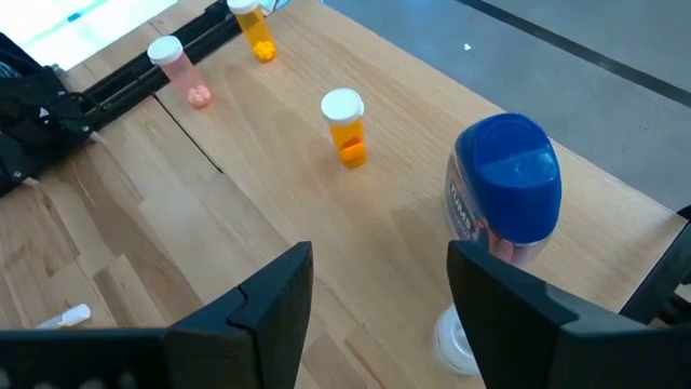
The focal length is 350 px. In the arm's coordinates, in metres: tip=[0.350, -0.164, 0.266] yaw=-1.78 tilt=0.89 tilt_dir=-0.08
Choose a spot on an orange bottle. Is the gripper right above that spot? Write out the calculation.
Orange bottle: pixel (341, 102)
Spot straight below the gripper: (401, 325)
Gap right in the image ~ -0.027 m
Gap up in the image ~ 0.125 m
Image right, in the arm's axes = (cos(yaw), sin(yaw)) = (cos(-1.78), sin(-1.78)) = (-0.208, -0.978)
Image up, in the arm's axes = (-sin(yaw), cos(yaw)) = (0.978, -0.208)
Move = gap right * image right + gap up * image up = -0.027 * (-0.208, -0.978) + 0.125 * (0.978, -0.208) = (0.128, 0.000) m
Target = tip + move = (0.350, -0.164) + (0.128, 0.000) = (0.478, -0.164) m
Length of the move = sqrt(0.128**2 + 0.000**2) = 0.128 m
Lined up (within 0.02 m)? 0.128 >= 0.02, so no
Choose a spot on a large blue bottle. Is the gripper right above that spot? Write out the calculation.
Large blue bottle: pixel (502, 201)
Spot straight below the gripper: (401, 325)
Gap right in the image ~ 0.051 m
Gap up in the image ~ 0.038 m
Image right, in the arm's axes = (cos(yaw), sin(yaw)) = (cos(-1.78), sin(-1.78)) = (-0.208, -0.978)
Image up, in the arm's axes = (-sin(yaw), cos(yaw)) = (0.978, -0.208)
Move = gap right * image right + gap up * image up = 0.051 * (-0.208, -0.978) + 0.038 * (0.978, -0.208) = (0.027, -0.058) m
Target = tip + move = (0.350, -0.164) + (0.027, -0.058) = (0.377, -0.222) m
Length of the move = sqrt(0.027**2 + (-0.058)**2) = 0.064 m
Lined up (within 0.02 m)? 0.064 >= 0.02, so no
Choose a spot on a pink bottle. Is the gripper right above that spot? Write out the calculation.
Pink bottle: pixel (166, 55)
Spot straight below the gripper: (401, 325)
Gap right in the image ~ -0.169 m
Gap up in the image ~ 0.193 m
Image right, in the arm's axes = (cos(yaw), sin(yaw)) = (cos(-1.78), sin(-1.78)) = (-0.208, -0.978)
Image up, in the arm's axes = (-sin(yaw), cos(yaw)) = (0.978, -0.208)
Move = gap right * image right + gap up * image up = -0.169 * (-0.208, -0.978) + 0.193 * (0.978, -0.208) = (0.224, 0.125) m
Target = tip + move = (0.350, -0.164) + (0.224, 0.125) = (0.574, -0.039) m
Length of the move = sqrt(0.224**2 + 0.125**2) = 0.257 m
Lined up (within 0.02 m)? 0.257 >= 0.02, so no
